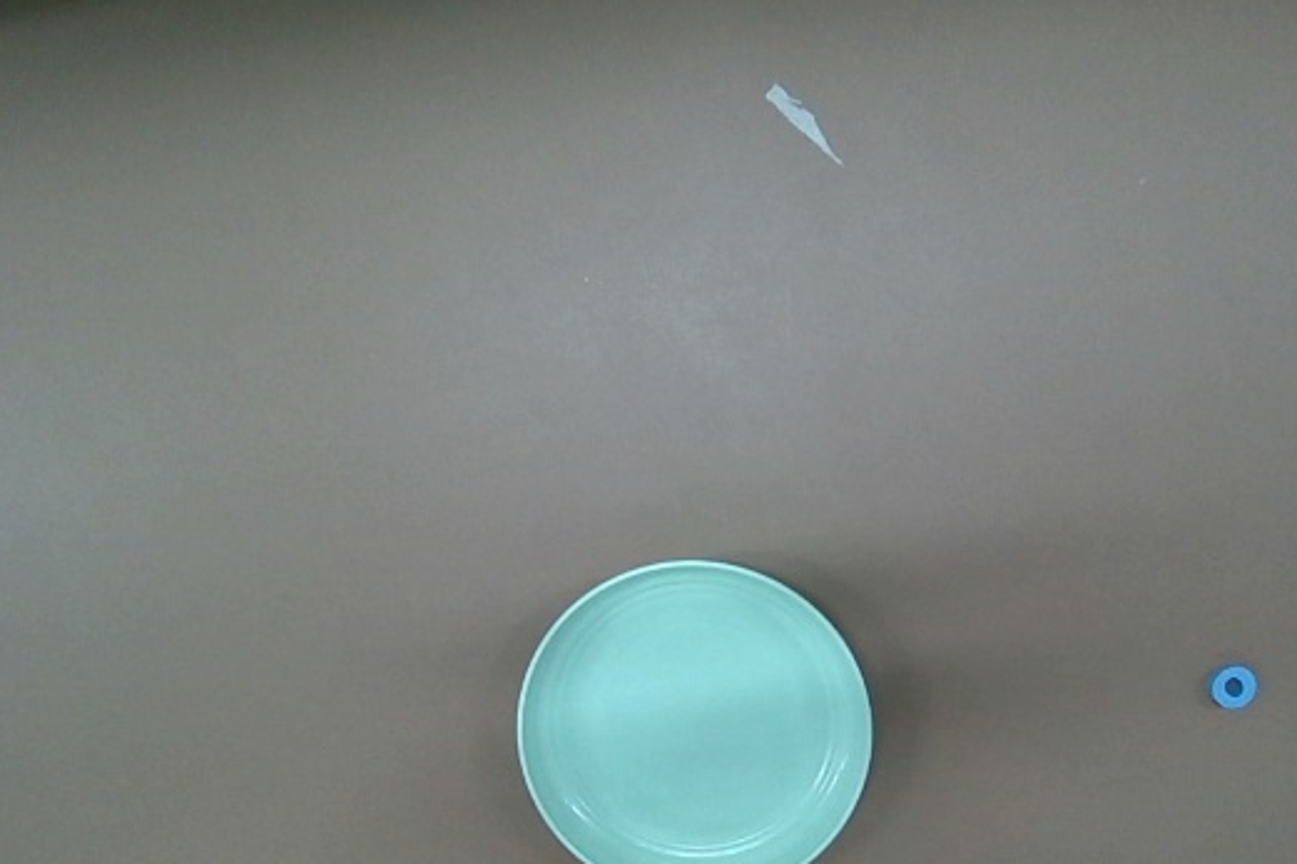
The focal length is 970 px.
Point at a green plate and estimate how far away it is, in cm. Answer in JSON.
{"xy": [693, 700], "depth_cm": 55.5}
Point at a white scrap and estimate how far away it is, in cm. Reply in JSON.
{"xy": [777, 95], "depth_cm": 50.9}
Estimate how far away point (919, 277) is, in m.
0.521
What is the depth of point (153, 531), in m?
0.552
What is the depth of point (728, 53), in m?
0.506
